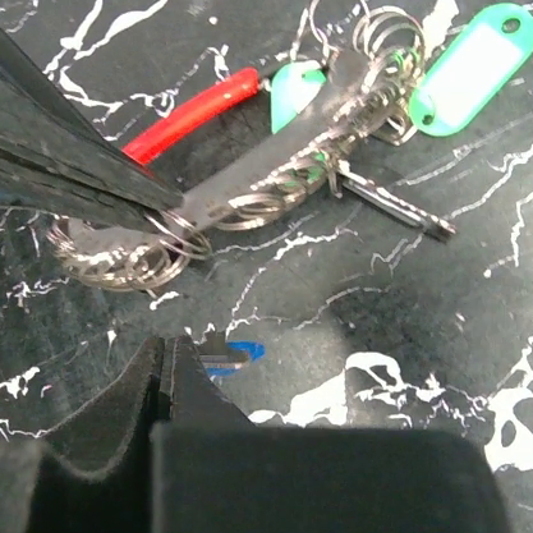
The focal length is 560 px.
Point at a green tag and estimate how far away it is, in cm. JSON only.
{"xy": [490, 51], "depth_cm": 18.9}
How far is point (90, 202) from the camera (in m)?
0.134
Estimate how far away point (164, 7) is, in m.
0.252
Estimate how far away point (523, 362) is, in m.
0.189
